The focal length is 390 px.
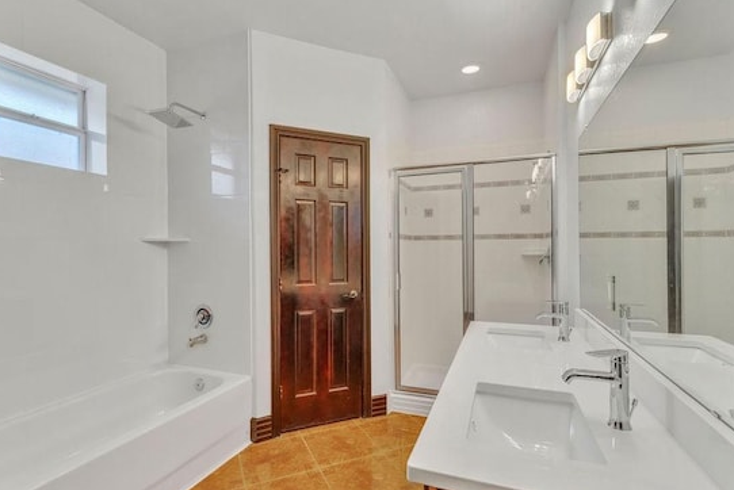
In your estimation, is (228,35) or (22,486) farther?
(228,35)

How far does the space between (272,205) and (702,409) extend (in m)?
2.25

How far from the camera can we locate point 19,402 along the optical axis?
190 cm

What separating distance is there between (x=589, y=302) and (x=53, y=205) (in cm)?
283

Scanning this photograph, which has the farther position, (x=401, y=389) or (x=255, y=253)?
(x=401, y=389)

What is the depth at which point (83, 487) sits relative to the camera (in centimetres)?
143

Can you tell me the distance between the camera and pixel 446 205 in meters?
3.17

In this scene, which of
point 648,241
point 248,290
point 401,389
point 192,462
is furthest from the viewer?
point 401,389

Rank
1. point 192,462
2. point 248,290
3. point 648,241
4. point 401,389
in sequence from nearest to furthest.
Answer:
point 648,241, point 192,462, point 248,290, point 401,389

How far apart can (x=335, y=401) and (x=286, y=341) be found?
1.88ft

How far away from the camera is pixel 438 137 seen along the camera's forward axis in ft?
12.2

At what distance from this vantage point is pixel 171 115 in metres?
2.33

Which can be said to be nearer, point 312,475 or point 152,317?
point 312,475

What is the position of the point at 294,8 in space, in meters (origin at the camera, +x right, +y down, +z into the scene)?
(-0.44, -1.41, 2.31)

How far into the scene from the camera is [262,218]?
8.28 feet

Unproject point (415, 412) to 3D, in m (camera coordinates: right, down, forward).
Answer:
(0.35, 1.25, 2.88)

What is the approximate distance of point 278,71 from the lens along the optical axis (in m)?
2.58

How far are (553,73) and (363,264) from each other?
6.17ft

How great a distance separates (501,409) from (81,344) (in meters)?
2.33

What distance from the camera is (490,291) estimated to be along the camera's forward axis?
10.0 feet

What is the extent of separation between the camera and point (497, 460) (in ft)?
2.78

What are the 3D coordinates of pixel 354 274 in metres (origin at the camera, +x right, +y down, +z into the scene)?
(-0.10, 0.21, 2.80)

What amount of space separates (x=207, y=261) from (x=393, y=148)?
168 centimetres
